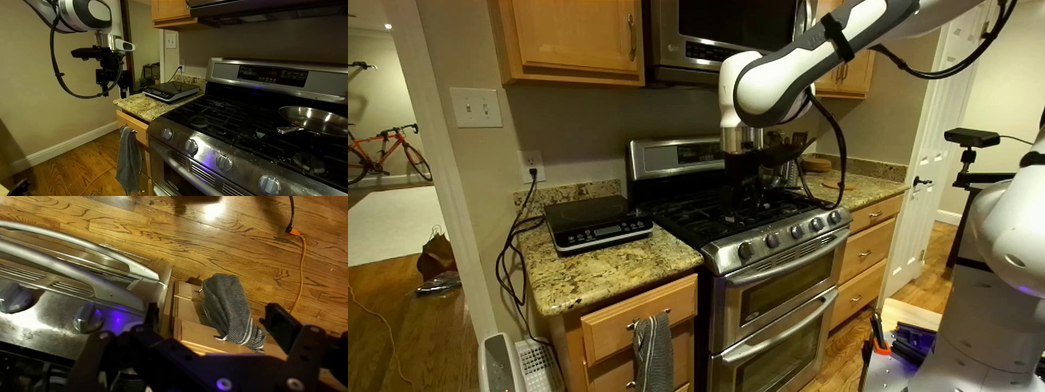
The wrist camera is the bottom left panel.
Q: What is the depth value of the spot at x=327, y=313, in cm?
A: 133
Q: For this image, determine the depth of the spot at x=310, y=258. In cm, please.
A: 122
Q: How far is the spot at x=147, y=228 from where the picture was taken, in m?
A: 1.18
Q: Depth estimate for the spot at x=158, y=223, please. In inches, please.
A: 46
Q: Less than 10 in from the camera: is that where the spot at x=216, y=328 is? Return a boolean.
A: False
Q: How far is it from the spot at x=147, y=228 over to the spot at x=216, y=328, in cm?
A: 84
